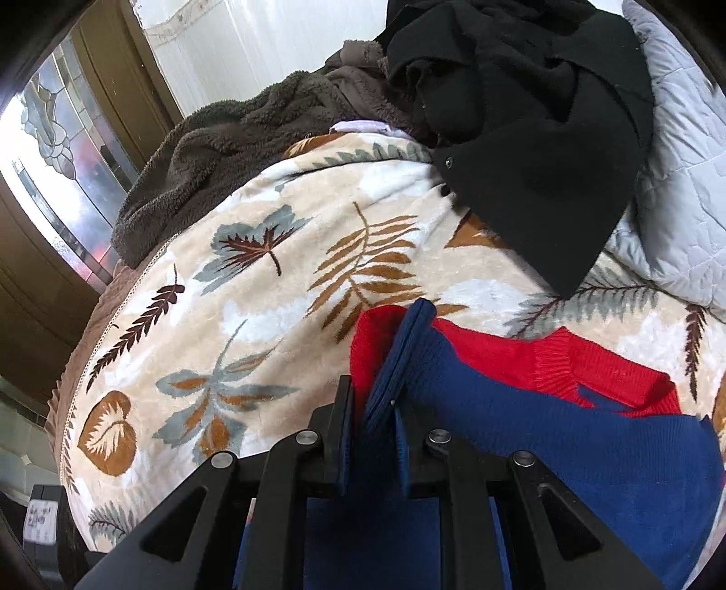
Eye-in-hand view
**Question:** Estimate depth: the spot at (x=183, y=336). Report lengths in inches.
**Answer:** Approximately 9.9 inches

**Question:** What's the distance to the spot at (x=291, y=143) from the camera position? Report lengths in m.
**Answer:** Approximately 0.366 metres

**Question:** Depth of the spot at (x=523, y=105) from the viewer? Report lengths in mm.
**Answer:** Approximately 169 millimetres

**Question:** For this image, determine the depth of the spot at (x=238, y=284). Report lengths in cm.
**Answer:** Approximately 25.7 centimetres

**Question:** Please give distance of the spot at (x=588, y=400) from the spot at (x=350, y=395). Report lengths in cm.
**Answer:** Approximately 16.8 centimetres

